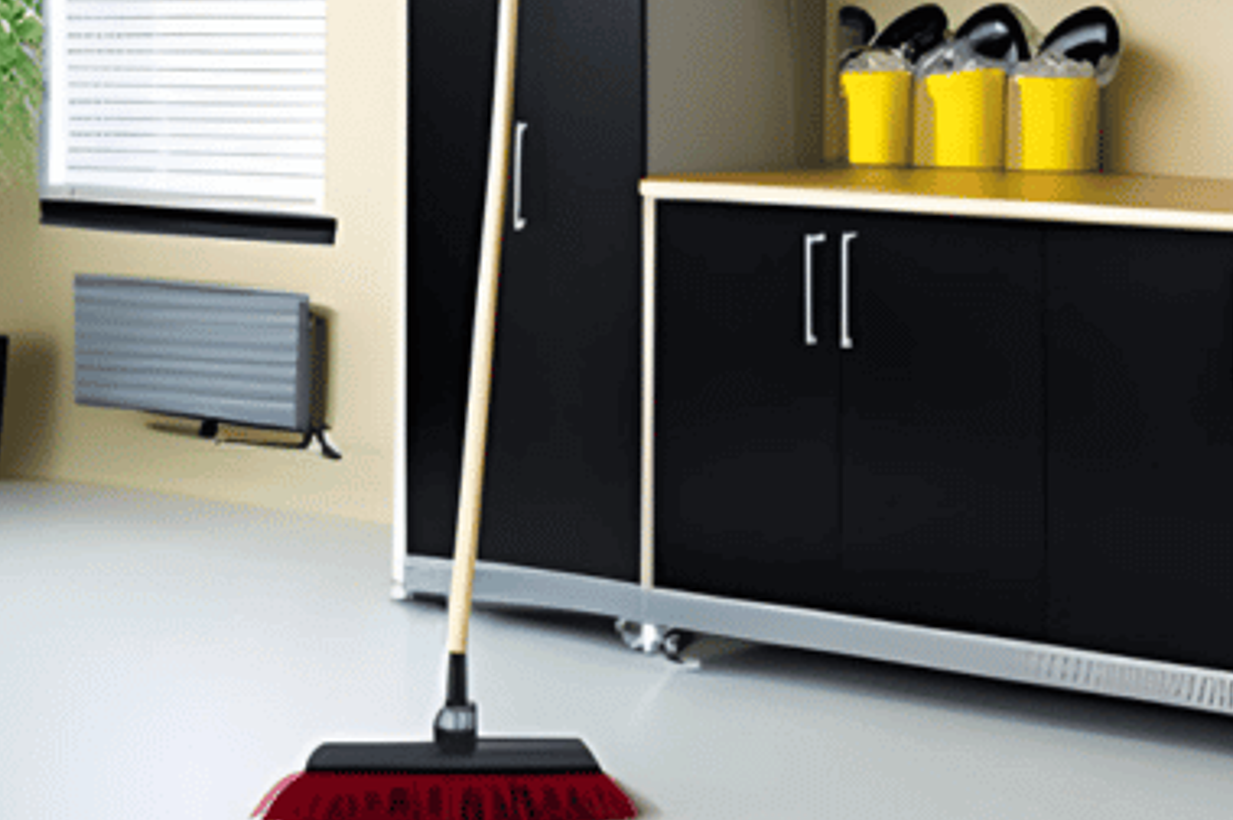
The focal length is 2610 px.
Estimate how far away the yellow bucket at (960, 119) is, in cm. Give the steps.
Edge pixels: (965, 68), (965, 169)
Physical size ≈ 19.5 cm
Size in pixels = 169 - 68 = 101 px
Distance = focal length · physical size / size in pixels = 2610 · 19.5 / 101 = 503.9 cm
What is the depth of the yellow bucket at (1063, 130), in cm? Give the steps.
Edge pixels: (1057, 76), (1057, 172)
Physical size ≈ 18.4 cm
Size in pixels = 172 - 76 = 96 px
Distance = focal length · physical size / size in pixels = 2610 · 18.4 / 96 = 500.2 cm
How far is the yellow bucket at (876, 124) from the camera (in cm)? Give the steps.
Edge pixels: (876, 70), (876, 167)
Physical size ≈ 19.2 cm
Size in pixels = 167 - 70 = 97 px
Distance = focal length · physical size / size in pixels = 2610 · 19.2 / 97 = 516.6 cm
